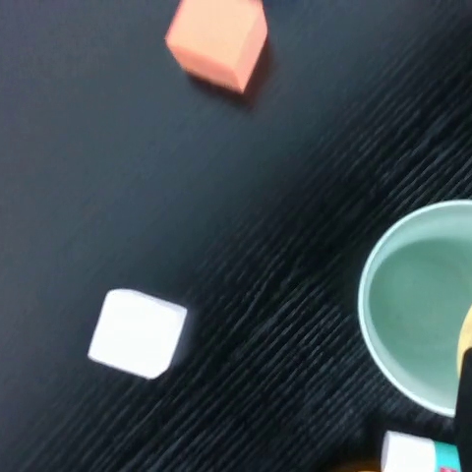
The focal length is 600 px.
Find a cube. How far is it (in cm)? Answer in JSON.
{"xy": [140, 324], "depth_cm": 29.4}
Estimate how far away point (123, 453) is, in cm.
31.1
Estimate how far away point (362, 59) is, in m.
0.335
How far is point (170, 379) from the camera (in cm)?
31.5
